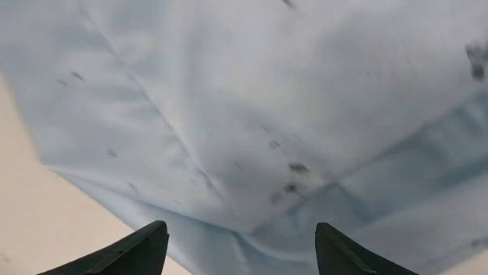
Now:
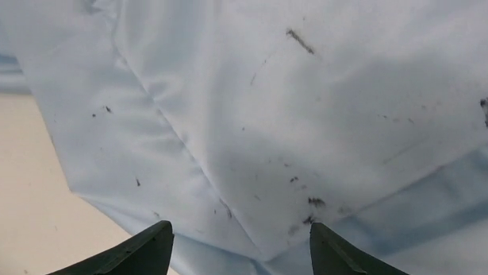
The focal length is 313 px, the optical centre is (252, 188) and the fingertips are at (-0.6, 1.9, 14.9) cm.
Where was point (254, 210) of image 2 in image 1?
[235, 180]
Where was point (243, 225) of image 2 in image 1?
[223, 195]
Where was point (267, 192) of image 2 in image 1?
[247, 159]
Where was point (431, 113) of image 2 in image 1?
[415, 65]
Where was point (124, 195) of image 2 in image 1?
[97, 166]
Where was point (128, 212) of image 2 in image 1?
[102, 184]
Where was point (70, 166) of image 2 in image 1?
[39, 137]
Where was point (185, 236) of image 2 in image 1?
[162, 208]
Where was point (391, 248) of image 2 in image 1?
[374, 215]
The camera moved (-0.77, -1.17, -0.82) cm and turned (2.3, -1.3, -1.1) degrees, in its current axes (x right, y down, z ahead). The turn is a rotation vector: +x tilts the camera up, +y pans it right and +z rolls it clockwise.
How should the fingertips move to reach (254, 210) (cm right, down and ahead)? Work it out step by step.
Same point in image 1: (235, 180)
Lens distortion: small
Corrected for the turn = (235, 180) rotated by (-2.3, 1.3, 1.1) degrees = (242, 192)
Parallax in y = 192 - 210 = -18 px
Pixels from centre = 192 - 188 = 4 px
Depth = (focal length × move down - pixels from centre × move ahead) / parallax = (313 × (-1.17) - 4 × (-0.82)) / (-18) = (-366.21 - (-3.28)) / (-18) = -362.93 / (-18) = 20.2 cm
Right of the camera = (x - centre x) × depth / focal length = (254 - 252) × 20.2 / 313 = 0.1 cm
Down from the camera = (y - centre y) × depth / focal length = (210 - 188) × 20.2 / 313 = 1.4 cm
From the fingertips = (right, down, depth) - fingertips = (0.1, 1.4, 20.2) - (-0.6, 1.9, 14.9) = (0.7, -0.5, 5.3) cm
Between the fingers? no
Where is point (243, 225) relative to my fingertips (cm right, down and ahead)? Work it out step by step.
Same point in image 1: (223, 195)
Lens distortion: small
Corrected for the turn = (223, 195) rotated by (-2.3, 1.3, 1.1) degrees = (230, 207)
Parallax in y = 207 - 225 = -18 px
Pixels from centre = 207 - 188 = 19 px
Depth = (focal length × move down - pixels from centre × move ahead) / parallax = (313 × (-1.17) - 19 × (-0.82)) / (-18) = (-366.21 - (-15.58)) / (-18) = -350.63 / (-18) = 19.5 cm
Right of the camera = (x - centre x) × depth / focal length = (243 - 252) × 19.5 / 313 = -0.6 cm
Down from the camera = (y - centre y) × depth / focal length = (225 - 188) × 19.5 / 313 = 2.3 cm
From the fingertips = (right, down, depth) - fingertips = (-0.6, 2.3, 19.5) - (-0.6, 1.9, 14.9) = (0.0, 0.4, 4.6) cm
Between the fingers? no
